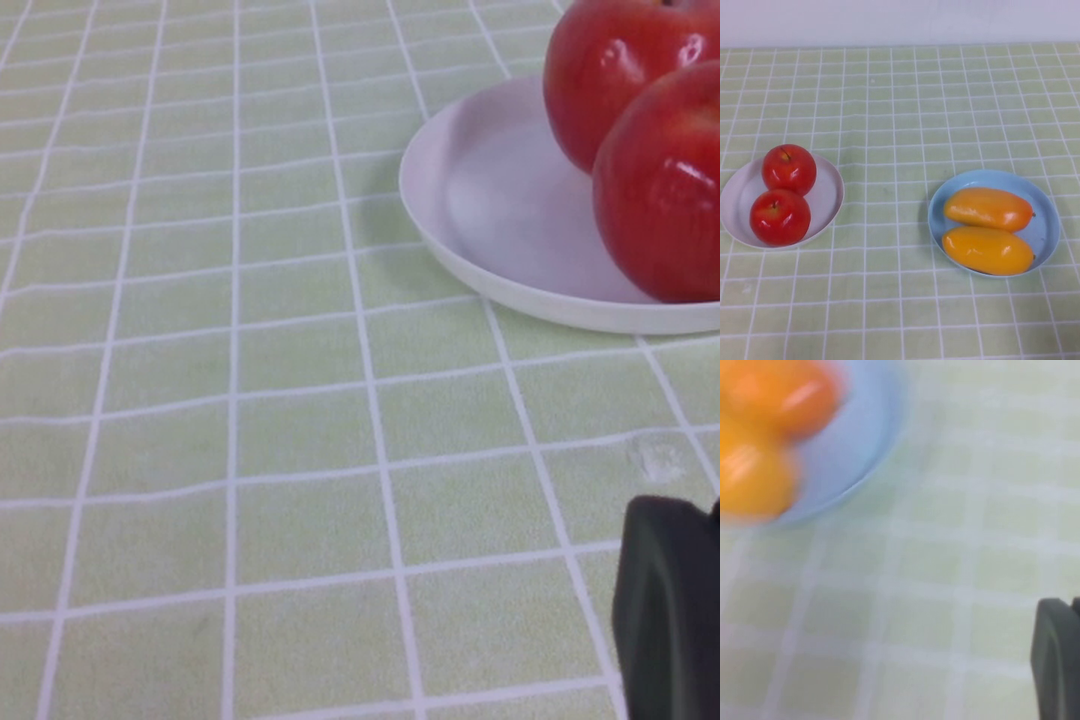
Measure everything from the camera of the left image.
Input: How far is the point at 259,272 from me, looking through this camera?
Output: It's 37.7 centimetres away.
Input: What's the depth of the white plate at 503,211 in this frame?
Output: Close to 38.7 centimetres.
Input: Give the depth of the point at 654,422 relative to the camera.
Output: Somewhere near 29.2 centimetres.
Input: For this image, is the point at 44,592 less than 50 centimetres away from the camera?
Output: Yes
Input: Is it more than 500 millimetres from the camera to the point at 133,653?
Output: No
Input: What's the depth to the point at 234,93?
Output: About 50.8 centimetres.
